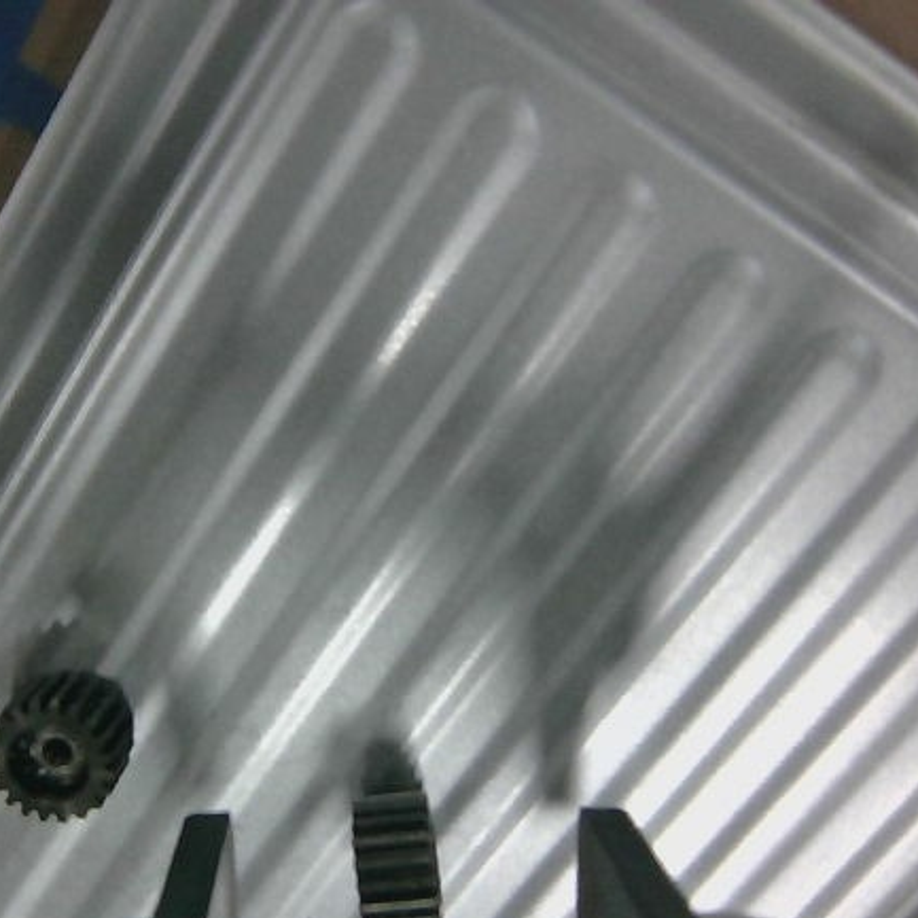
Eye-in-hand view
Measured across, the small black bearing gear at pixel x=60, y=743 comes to 2 cm.
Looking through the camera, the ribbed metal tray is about 14 cm away.
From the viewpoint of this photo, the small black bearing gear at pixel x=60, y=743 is 15 cm away.
